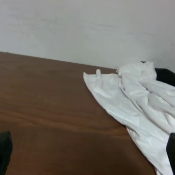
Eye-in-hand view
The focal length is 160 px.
### The clothes seen at <169, 116> is on the left or the right of the end effector?
right

### What's the approach distance from the fingertips to the clothes seen at <169, 116>?
18.8 cm

